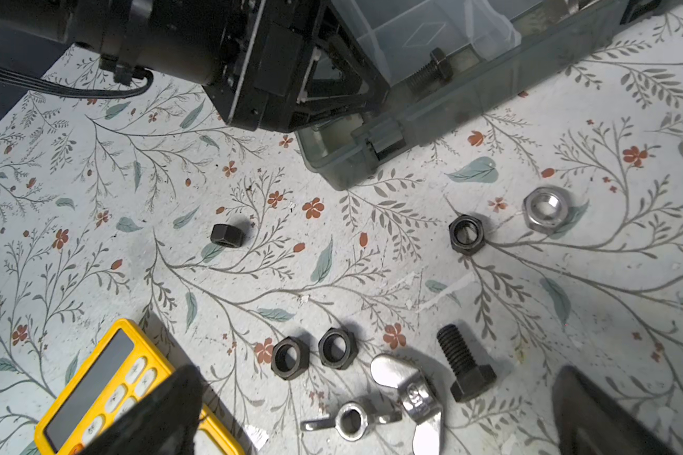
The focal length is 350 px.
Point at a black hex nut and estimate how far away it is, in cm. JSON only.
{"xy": [334, 358], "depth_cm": 21.6}
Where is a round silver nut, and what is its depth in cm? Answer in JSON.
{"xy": [544, 207], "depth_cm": 22.2}
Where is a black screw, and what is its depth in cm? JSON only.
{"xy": [474, 378], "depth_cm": 17.7}
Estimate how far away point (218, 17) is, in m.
0.156
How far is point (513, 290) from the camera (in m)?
0.208
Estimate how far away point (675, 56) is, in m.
0.238
